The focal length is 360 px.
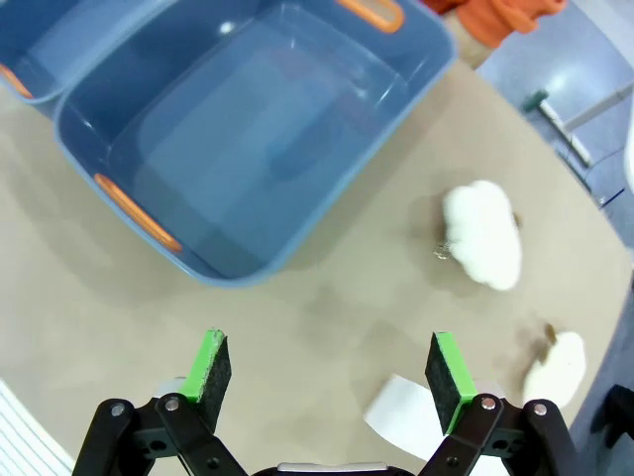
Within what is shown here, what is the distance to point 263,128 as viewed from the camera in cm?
30.3

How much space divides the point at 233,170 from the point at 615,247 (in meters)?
0.468

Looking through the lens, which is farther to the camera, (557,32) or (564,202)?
(557,32)

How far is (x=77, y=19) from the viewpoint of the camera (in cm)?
29.1

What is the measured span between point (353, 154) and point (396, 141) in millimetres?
48

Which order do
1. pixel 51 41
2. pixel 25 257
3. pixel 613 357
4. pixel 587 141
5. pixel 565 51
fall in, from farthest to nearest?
1. pixel 565 51
2. pixel 587 141
3. pixel 613 357
4. pixel 51 41
5. pixel 25 257

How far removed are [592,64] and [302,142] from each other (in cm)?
241.3

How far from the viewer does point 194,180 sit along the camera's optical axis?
288 millimetres

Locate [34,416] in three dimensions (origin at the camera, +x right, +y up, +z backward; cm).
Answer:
(-27.3, -16.5, -23.8)

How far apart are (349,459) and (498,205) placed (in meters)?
0.256

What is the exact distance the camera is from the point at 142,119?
288 mm

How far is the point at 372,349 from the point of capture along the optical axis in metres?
0.292

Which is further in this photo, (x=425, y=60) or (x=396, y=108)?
(x=396, y=108)

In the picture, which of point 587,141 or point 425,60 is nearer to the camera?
point 425,60

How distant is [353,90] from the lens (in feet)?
1.047

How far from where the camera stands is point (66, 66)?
282mm

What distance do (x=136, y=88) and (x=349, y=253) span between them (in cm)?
23.4

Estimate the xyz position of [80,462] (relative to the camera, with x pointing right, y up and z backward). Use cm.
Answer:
(-5.9, -5.4, -6.4)

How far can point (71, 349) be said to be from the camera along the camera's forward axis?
256 mm

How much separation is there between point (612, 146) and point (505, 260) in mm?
1904

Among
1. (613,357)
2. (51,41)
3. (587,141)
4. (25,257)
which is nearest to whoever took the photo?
(25,257)

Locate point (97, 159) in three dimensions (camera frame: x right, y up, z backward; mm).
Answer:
(-186, 72, -258)

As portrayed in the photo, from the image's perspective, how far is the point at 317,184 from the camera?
0.300 metres
